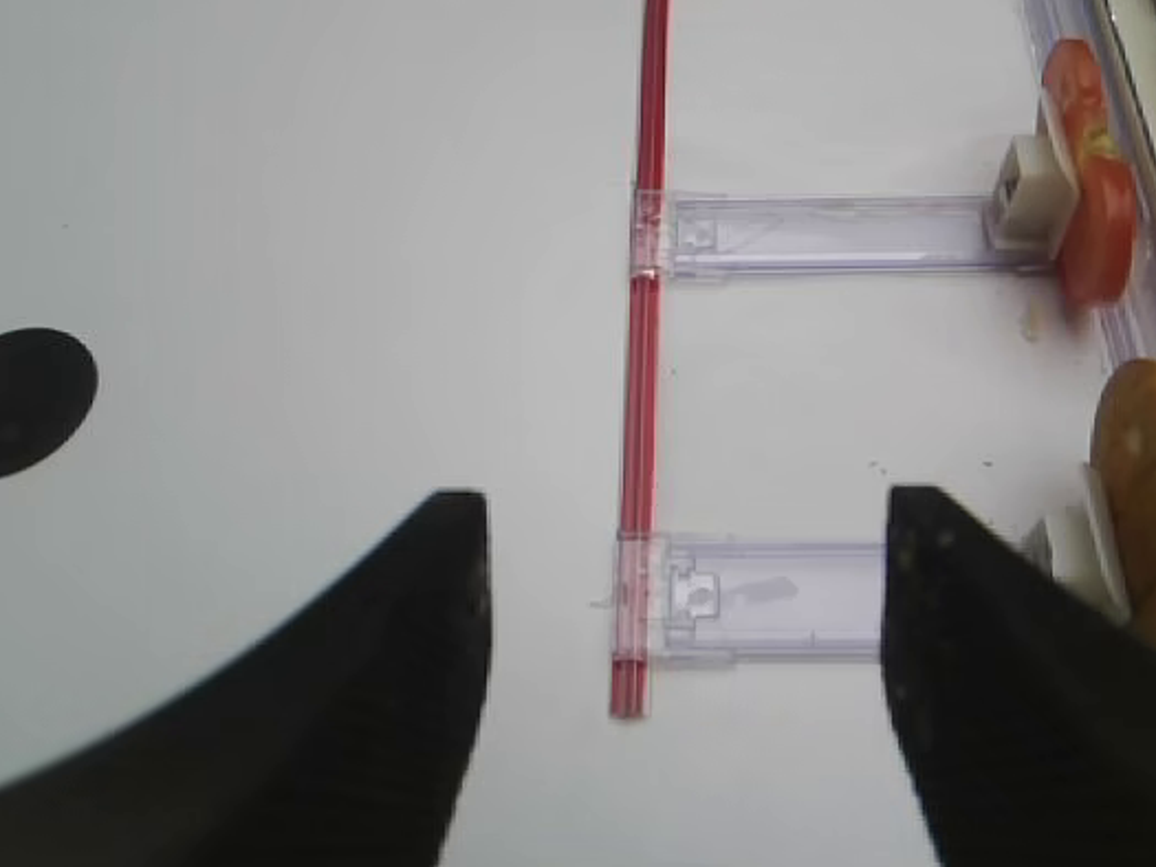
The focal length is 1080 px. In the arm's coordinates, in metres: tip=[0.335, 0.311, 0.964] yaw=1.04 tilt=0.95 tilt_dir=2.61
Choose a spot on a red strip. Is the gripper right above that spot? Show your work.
Red strip: at (641, 377)
Going straight down, the gripper lands at: (683, 832)
Gap right in the picture ≈ -0.013 m
Gap up in the picture ≈ 0.144 m
Picture right, in the arm's axes = (cos(yaw), sin(yaw)) = (cos(1.04), sin(1.04)) = (0.506, 0.862)
Picture up, in the arm's axes = (-sin(yaw), cos(yaw)) = (-0.862, 0.506)
Move = gap right × picture right + gap up × picture up = -0.013 × (0.506, 0.862) + 0.144 × (-0.862, 0.506) = (-0.131, 0.062) m
New position = tip + move = (0.335, 0.311) + (-0.131, 0.062) = (0.204, 0.373) m
Length of the move = √((-0.131)² + 0.062²) = 0.145 m
Lined up (within 0.02 m)? 0.145 ≥ 0.02, so no
